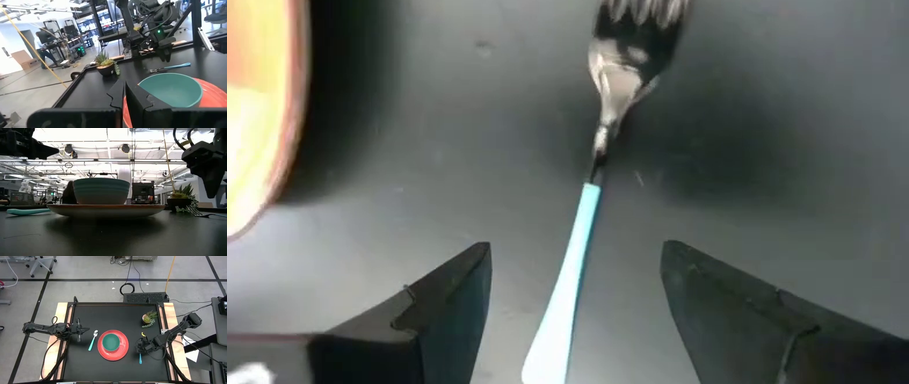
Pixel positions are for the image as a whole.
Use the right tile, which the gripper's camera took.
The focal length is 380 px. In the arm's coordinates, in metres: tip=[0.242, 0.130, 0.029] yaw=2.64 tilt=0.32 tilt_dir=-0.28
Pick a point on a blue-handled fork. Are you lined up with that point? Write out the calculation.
Blue-handled fork: pixel (572, 243)
Going straight down, the gripper lands at: (598, 207)
Offset right in the picture: about -0.009 m
Offset up in the picture: about -0.016 m
Picture right, in the arm's axes = (cos(yaw), sin(yaw)) = (cos(2.64), sin(2.64)) = (-0.877, 0.481)
Picture up, in the arm's axes = (-sin(yaw), cos(yaw)) = (-0.481, -0.877)
Move = offset right * picture right + offset up * picture up = -0.009 * (-0.877, 0.481) + (-0.016) * (-0.481, -0.877) = (0.016, 0.010) m
New position = tip + move = (0.242, 0.130) + (0.016, 0.010) = (0.258, 0.140) m
Distance to move = sqrt(0.016^2 + 0.010^2) = 0.019 m
Lined up (within 0.02 m)? 0.019 < 0.02, so yes
